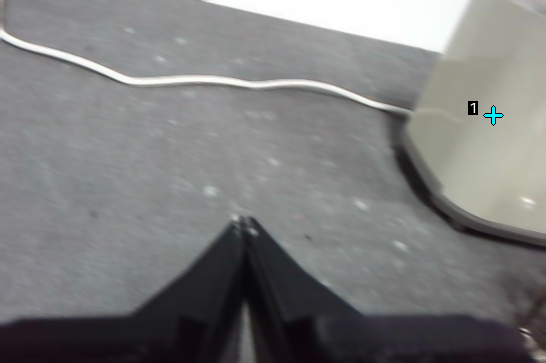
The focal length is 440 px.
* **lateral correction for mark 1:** Right
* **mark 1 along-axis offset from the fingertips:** 0.19 metres
